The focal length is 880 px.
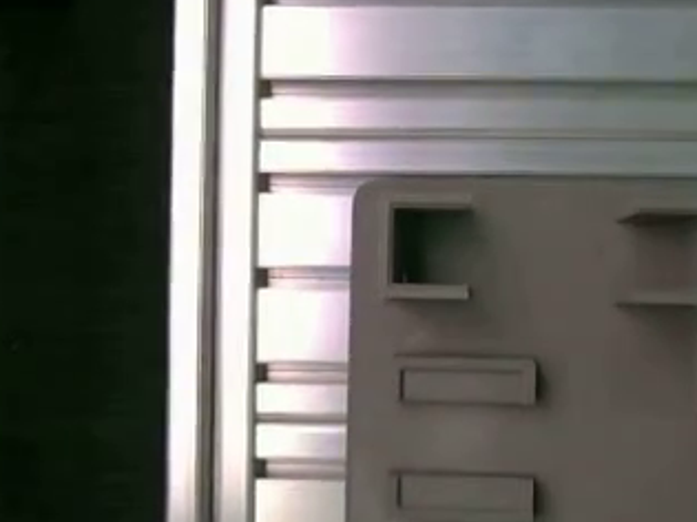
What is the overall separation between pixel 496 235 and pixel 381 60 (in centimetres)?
8.9

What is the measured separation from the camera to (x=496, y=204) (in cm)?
35.6

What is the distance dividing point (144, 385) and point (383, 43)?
38.27 inches

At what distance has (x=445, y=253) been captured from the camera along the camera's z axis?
35.7 cm

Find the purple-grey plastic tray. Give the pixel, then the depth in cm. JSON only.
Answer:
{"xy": [560, 317], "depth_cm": 35.1}

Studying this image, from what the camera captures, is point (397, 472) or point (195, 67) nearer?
point (397, 472)

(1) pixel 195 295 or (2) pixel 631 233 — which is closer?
(2) pixel 631 233

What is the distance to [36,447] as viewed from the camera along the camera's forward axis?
1272mm

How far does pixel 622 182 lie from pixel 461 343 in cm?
9.6

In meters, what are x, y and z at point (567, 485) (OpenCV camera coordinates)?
(0.089, 0.091, 0.349)

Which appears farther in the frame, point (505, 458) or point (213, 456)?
point (213, 456)

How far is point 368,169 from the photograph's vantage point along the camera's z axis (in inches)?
14.54

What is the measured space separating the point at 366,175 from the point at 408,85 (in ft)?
0.14

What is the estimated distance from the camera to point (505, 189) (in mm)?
356

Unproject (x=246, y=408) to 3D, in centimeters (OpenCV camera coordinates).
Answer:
(-4.2, 6.2, 37.2)

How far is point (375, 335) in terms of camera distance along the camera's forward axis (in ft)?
1.18

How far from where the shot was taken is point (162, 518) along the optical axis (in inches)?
49.01

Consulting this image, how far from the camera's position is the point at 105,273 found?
50.04 inches
